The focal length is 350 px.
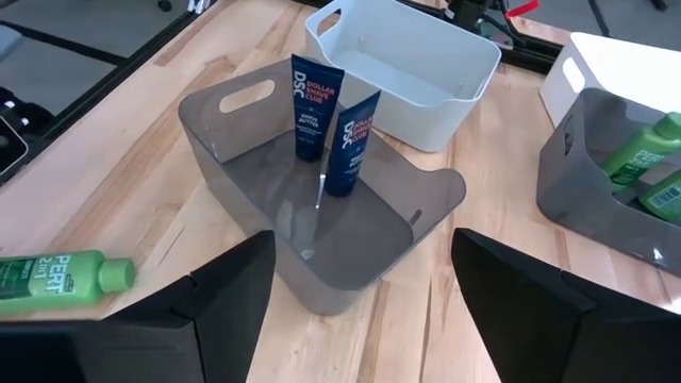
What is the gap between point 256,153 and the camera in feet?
1.124

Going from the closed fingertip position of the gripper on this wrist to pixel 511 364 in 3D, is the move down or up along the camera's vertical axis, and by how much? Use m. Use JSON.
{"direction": "down", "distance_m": 0.024}

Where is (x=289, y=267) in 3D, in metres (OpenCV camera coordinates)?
(-0.032, 0.052, 0.228)

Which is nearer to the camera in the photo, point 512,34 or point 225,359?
point 225,359

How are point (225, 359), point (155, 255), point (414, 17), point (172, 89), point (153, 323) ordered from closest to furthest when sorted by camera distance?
point (153, 323)
point (225, 359)
point (155, 255)
point (172, 89)
point (414, 17)

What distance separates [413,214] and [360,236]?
0.172ft

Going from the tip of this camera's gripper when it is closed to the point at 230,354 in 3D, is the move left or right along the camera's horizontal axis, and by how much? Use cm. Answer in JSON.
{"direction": "left", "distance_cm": 3.4}

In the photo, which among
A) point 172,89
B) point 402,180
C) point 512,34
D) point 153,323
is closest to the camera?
point 153,323

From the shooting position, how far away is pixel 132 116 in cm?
34.9

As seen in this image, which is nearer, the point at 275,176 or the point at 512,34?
the point at 275,176

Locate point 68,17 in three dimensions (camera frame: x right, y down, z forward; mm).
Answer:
(-1399, -886, 1776)

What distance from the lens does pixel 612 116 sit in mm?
375

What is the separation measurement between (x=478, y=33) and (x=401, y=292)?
42.8 cm

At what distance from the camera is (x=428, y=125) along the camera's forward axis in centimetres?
35.0

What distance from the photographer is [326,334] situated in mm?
252

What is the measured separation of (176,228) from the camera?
0.284m

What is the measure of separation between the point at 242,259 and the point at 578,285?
0.242 feet

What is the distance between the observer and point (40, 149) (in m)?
0.304

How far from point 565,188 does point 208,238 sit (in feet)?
1.073

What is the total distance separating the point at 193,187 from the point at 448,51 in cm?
33.1

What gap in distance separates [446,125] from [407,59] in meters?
0.150

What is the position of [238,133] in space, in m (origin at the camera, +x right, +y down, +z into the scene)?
(-0.092, -0.051, 0.321)

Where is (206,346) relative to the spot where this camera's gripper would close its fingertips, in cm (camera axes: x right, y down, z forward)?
(-3.5, 1.1, -4.6)

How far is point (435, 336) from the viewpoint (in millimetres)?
264

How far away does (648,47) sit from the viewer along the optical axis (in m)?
0.452

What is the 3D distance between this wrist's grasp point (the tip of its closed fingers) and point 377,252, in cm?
19.4

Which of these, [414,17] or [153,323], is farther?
[414,17]
